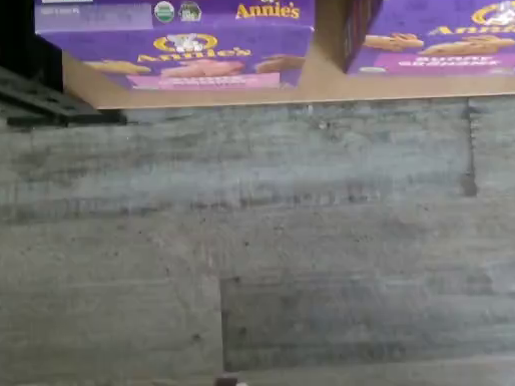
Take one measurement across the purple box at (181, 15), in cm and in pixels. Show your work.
Real size ≈ 13.4 cm
Edges: (35, 15), (314, 15)
Size in the image = 314 - 35 = 279 px
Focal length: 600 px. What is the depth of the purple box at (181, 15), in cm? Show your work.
Depth = focal length * real size / size in the image = 600 * 13.4 / 279 = 28.8 cm
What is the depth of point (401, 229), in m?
0.555
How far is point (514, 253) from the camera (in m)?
0.553
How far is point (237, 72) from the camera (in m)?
0.403
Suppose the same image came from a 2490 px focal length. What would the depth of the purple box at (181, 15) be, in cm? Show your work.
Depth = focal length * real size / size in the image = 2490 * 13.4 / 279 = 119.6 cm
